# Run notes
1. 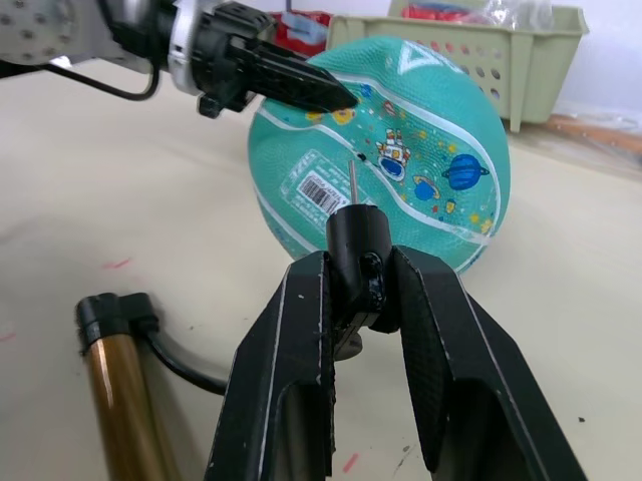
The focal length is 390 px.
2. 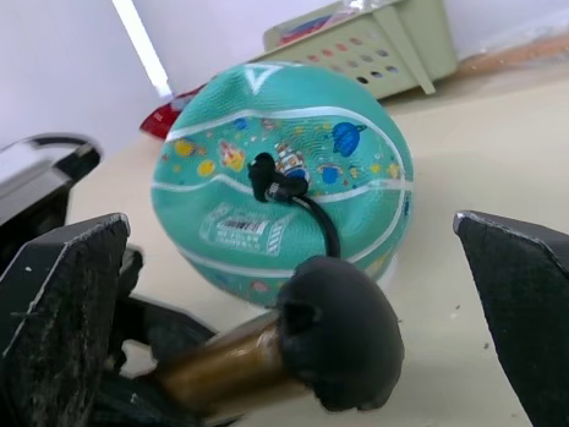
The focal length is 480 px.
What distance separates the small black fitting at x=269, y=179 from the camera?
Approx. 29.0 centimeters.
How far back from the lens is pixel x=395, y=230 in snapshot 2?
Approx. 27.9 centimeters.
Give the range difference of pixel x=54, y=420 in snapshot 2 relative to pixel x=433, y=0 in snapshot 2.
Approx. -45.3 centimeters.
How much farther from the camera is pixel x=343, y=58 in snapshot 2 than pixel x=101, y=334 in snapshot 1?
34.1 centimeters.
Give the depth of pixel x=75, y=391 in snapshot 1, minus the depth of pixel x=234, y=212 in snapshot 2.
-6.8 centimeters.
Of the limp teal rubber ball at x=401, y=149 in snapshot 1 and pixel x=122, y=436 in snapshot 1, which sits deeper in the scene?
The limp teal rubber ball at x=401, y=149 in snapshot 1.
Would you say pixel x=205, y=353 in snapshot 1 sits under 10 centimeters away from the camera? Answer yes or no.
No.
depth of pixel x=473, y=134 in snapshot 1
Approx. 21.7 centimeters.
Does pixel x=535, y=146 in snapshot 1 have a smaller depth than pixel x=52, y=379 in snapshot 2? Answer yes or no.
No.
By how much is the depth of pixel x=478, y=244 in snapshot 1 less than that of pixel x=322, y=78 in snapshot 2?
6.8 centimeters.
